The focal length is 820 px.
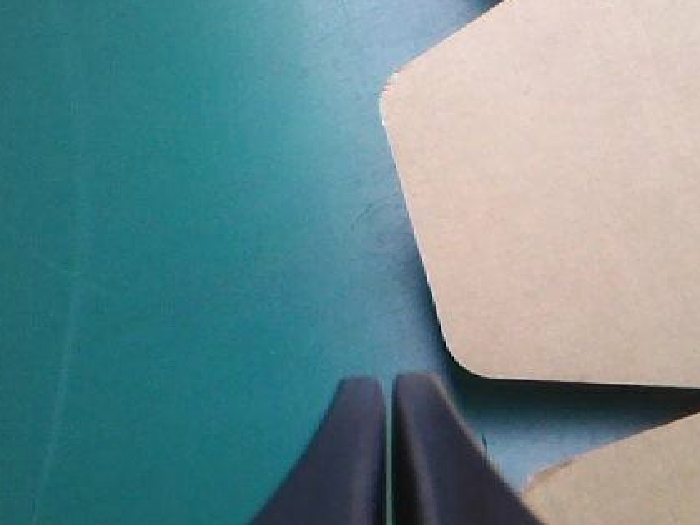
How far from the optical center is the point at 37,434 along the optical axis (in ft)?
1.24

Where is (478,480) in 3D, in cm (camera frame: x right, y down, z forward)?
(1.3, 2.3, 8.7)

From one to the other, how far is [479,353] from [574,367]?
38 millimetres

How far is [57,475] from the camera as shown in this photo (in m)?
0.37

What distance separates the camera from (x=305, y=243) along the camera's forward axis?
395 millimetres

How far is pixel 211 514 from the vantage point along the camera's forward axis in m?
0.35

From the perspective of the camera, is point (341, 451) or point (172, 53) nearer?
point (341, 451)

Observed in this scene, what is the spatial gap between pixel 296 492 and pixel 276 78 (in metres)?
0.37

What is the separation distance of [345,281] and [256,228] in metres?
0.05

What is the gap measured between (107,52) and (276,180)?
13.4 centimetres

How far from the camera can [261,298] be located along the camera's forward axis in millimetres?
387

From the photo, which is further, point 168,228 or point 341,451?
point 168,228

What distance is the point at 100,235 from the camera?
414mm

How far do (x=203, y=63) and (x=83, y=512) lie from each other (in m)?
0.23

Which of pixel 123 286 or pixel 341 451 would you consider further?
pixel 123 286

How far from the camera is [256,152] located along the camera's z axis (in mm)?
421

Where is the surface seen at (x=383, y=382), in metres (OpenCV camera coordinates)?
(0.015, 0.053, 0.362)

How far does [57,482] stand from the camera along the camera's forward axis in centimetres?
36.7

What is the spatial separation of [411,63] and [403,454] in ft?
1.11

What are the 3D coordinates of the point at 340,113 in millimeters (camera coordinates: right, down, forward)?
(-5, -77, 422)

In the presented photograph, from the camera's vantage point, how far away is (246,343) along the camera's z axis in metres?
0.38
